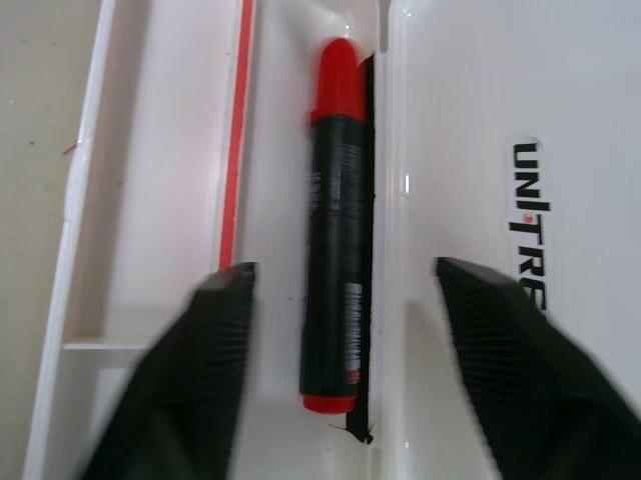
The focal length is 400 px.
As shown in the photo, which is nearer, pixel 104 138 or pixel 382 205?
pixel 104 138

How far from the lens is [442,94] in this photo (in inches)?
5.05

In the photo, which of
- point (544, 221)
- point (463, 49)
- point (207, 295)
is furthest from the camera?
point (463, 49)

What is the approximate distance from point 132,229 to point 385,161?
0.083 m

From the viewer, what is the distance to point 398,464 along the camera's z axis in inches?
4.62

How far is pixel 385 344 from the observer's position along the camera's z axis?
12.6 cm

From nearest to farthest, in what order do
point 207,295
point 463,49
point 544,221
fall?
point 207,295
point 544,221
point 463,49

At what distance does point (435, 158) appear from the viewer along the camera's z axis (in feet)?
0.415

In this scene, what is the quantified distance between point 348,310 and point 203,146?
0.065m

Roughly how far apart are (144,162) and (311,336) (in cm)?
6.8

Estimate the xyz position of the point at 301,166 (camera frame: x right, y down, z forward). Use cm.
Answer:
(-0.5, -2.4, 13.2)

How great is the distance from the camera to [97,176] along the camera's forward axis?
0.344 ft

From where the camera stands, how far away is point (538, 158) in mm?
105

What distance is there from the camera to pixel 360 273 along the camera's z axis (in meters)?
0.122

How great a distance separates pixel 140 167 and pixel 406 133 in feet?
0.281

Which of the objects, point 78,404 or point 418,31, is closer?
point 78,404

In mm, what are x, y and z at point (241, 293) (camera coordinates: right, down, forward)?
(-17, 12, 89)

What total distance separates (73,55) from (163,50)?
0.95 inches

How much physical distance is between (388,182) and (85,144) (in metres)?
0.091

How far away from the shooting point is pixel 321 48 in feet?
0.465

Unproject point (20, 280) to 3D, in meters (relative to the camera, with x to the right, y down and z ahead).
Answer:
(-0.073, 0.010, 0.096)

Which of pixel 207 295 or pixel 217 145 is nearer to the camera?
pixel 207 295

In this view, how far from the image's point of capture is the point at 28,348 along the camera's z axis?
94 millimetres
